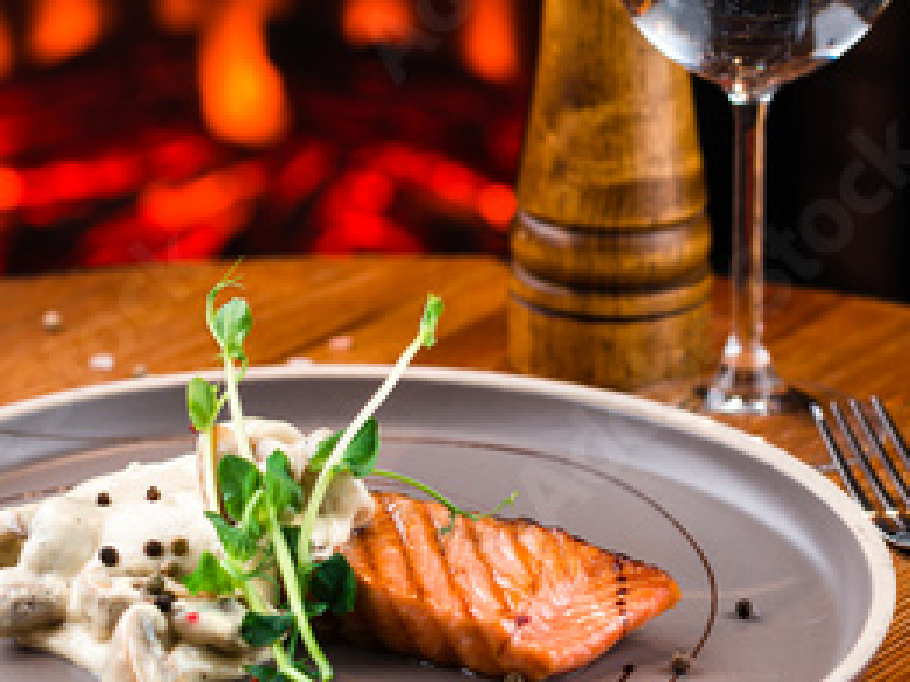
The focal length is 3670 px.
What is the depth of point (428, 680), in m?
0.873
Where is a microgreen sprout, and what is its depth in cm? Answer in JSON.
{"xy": [281, 508], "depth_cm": 88.2}
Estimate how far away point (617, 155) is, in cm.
109.2
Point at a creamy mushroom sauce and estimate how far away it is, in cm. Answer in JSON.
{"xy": [124, 568], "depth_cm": 89.4}
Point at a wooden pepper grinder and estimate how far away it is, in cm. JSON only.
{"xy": [600, 68], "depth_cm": 109.1}
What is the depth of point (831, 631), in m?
0.896
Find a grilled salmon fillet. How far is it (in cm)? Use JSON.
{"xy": [495, 592], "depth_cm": 87.8}
